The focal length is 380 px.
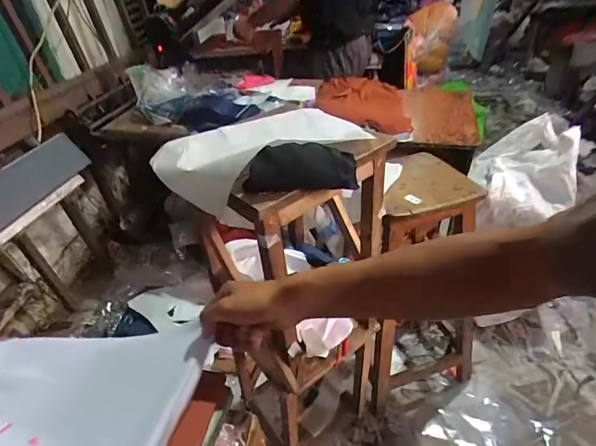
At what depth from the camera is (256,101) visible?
132.8 cm

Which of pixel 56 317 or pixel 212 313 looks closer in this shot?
pixel 212 313

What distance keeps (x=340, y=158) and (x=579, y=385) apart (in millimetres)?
1380

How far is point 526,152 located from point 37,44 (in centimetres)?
183.2

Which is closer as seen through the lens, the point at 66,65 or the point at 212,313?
the point at 212,313

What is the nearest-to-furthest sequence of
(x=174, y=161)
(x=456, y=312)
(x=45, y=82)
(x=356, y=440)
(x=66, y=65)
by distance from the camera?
(x=456, y=312), (x=174, y=161), (x=356, y=440), (x=45, y=82), (x=66, y=65)

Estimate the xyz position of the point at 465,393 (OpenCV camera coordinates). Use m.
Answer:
(0.587, 0.596, 1.335)

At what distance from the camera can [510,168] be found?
1.366 m

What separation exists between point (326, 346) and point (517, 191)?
37.43 inches

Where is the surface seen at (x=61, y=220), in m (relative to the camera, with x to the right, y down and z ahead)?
(-1.050, -0.011, 1.699)

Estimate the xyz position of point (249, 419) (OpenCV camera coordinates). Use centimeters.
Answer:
(-6.9, 27.6, 53.7)

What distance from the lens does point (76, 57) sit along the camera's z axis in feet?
5.177

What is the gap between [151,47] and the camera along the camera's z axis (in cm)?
159.9

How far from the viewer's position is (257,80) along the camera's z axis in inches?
59.91

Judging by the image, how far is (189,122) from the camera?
1.261 meters

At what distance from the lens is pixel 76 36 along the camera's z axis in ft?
5.029

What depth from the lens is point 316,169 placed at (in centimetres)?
54.9

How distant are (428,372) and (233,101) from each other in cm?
110.5

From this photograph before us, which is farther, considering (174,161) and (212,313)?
(174,161)

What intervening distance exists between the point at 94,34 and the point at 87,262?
3.155 ft

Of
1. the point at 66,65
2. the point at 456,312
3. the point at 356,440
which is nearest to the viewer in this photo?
the point at 456,312

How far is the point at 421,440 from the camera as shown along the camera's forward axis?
1224 millimetres

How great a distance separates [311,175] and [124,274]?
4.659 feet
